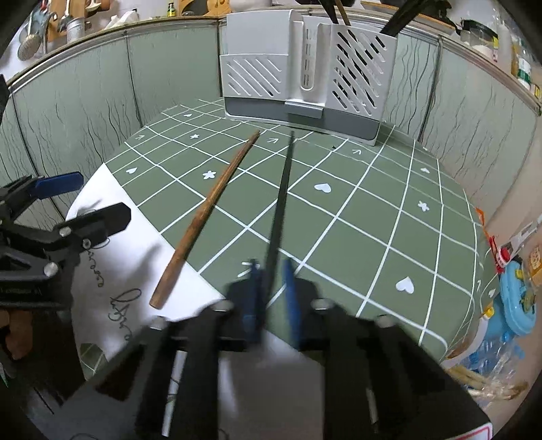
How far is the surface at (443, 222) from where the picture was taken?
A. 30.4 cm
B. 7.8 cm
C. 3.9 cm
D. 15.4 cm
D

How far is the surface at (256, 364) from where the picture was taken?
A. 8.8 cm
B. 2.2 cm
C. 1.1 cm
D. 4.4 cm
A

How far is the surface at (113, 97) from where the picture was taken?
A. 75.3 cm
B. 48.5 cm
B

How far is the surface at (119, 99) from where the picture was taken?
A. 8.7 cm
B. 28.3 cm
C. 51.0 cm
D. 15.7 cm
C

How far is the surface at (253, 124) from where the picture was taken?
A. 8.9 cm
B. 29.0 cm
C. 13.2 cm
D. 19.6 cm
B

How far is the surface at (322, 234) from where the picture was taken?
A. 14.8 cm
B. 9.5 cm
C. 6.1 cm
A

